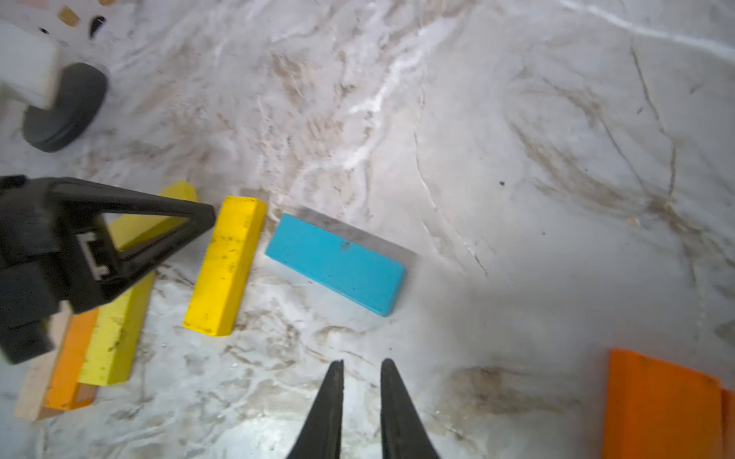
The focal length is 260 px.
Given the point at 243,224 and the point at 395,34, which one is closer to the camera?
the point at 243,224

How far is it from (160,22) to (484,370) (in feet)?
1.608

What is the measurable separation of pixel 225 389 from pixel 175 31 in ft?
1.240

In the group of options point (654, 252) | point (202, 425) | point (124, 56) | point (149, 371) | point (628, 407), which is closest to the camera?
point (628, 407)

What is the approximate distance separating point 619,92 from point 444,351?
6.97 inches

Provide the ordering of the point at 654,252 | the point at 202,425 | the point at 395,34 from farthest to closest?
the point at 395,34
the point at 202,425
the point at 654,252

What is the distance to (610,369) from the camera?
0.388ft

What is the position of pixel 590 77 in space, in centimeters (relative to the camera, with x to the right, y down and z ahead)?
(14.3, -8.8, 16.1)

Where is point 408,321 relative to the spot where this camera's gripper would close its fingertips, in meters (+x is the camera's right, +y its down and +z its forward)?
(0.026, -0.001, 0.053)

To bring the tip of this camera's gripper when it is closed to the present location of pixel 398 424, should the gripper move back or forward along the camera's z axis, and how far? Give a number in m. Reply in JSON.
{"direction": "back", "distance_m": 0.030}

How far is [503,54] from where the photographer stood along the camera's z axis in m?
0.182

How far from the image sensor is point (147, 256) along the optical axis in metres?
0.170

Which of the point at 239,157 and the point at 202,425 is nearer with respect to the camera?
the point at 202,425

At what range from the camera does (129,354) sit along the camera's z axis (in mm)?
188

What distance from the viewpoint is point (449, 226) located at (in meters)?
0.158

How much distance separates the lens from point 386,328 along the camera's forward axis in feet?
0.494

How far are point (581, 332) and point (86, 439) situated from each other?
323 mm

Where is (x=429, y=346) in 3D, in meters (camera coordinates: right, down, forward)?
(0.037, 0.061, 0.142)

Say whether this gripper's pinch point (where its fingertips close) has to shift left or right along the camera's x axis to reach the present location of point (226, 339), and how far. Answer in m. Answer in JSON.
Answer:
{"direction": "left", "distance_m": 0.093}

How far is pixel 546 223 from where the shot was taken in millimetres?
144

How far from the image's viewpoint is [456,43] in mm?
196

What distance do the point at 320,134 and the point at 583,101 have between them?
0.575 feet

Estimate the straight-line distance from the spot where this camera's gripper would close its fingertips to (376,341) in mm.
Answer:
56

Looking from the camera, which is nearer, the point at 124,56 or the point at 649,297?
the point at 649,297

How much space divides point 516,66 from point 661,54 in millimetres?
77

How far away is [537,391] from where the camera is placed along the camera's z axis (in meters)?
0.124

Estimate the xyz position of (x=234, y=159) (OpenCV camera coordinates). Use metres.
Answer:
(-0.111, -0.056, 0.223)
